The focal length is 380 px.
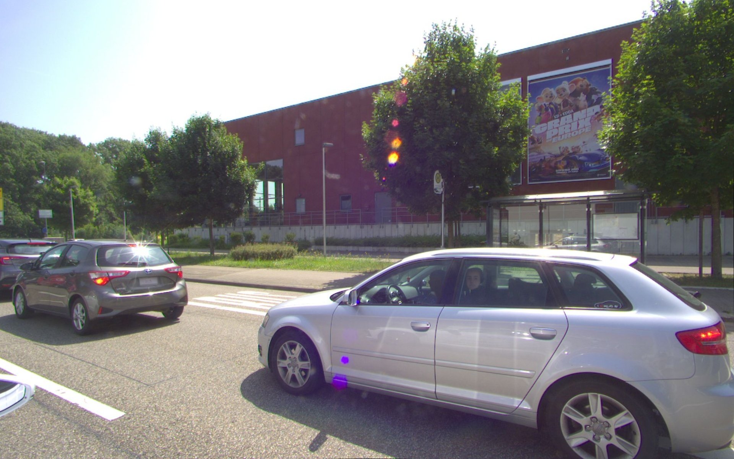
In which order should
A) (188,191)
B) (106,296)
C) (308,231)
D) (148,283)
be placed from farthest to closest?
(308,231), (188,191), (148,283), (106,296)

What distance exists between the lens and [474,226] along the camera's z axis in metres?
23.4

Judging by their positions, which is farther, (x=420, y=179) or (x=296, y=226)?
(x=296, y=226)

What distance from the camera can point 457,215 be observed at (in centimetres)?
1324

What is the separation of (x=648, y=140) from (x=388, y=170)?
7552 mm

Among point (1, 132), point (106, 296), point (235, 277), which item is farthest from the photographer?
point (1, 132)

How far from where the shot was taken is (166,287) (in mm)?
6767

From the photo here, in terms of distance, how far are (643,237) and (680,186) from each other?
5.36 ft

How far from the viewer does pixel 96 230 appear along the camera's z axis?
6860 centimetres

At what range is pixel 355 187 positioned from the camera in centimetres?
2995

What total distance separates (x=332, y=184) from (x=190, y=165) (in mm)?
12639

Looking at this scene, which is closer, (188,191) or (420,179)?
(420,179)

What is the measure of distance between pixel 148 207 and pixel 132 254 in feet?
67.0

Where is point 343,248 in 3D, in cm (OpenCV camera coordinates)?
(-175, 84, 2708)

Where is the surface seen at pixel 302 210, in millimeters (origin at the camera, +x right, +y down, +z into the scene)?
(-5762, -2180, 33111)

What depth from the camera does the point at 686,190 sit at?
457 inches

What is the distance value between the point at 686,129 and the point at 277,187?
148 feet

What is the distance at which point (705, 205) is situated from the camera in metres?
11.0

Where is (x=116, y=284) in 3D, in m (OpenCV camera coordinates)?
(-4.07, 0.75, 6.08)

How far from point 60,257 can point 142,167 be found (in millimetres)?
20233

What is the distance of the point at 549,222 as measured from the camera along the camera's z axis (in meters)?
21.1

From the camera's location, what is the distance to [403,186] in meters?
13.6

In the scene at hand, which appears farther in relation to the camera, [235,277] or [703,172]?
[235,277]
